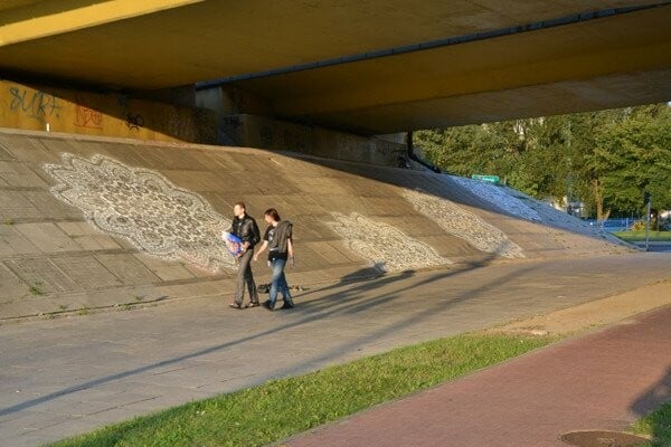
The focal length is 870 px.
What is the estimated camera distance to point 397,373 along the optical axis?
8570mm

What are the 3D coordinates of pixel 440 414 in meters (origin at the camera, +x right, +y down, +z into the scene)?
(0.82, 1.50, 6.84)

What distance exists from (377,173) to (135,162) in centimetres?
1344

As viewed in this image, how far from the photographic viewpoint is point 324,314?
14031mm

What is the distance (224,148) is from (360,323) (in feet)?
51.6

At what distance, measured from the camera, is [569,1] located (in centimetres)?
1622

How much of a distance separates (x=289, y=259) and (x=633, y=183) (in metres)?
58.4

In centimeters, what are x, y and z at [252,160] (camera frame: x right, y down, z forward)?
(-266, -202, 2773)

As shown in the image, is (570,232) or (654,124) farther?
(654,124)

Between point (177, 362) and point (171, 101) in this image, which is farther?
point (171, 101)

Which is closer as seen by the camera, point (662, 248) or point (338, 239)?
point (338, 239)

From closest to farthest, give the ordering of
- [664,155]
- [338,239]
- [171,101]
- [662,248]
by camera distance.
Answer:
1. [338,239]
2. [171,101]
3. [662,248]
4. [664,155]

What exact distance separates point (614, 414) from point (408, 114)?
1076 inches

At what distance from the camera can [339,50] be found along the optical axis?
21141 mm

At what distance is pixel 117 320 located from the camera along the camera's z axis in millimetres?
13375

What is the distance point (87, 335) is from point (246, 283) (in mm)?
3939

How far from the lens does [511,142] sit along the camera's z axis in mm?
74125

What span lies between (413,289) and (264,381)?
1009 centimetres

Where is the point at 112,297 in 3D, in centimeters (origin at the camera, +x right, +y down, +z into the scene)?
(-386, 129, 1502)

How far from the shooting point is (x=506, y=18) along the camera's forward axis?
17562mm

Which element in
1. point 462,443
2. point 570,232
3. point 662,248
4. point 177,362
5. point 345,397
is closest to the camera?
point 462,443

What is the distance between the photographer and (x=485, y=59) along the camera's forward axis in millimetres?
25891

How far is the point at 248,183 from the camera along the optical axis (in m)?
25.3
